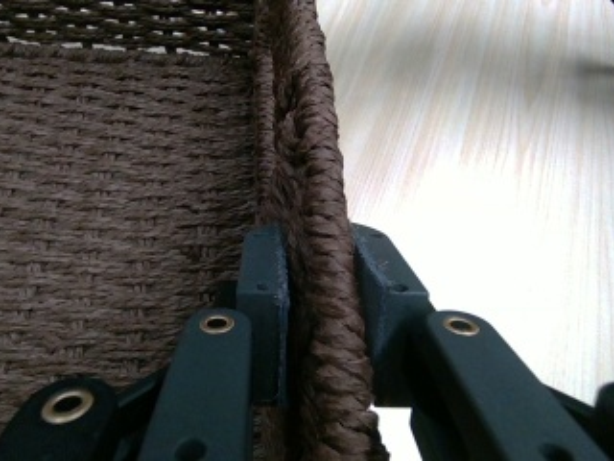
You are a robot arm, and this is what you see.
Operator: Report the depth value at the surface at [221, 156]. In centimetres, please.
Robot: 24.3 centimetres
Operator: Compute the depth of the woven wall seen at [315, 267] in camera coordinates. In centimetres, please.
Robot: 9.0 centimetres
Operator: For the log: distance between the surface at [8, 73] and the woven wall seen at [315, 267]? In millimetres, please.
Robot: 275 millimetres
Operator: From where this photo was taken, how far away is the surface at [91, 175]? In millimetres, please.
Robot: 228 millimetres
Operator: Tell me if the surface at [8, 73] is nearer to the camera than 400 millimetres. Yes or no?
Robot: Yes
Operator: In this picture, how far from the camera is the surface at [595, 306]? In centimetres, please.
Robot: 23.1 centimetres
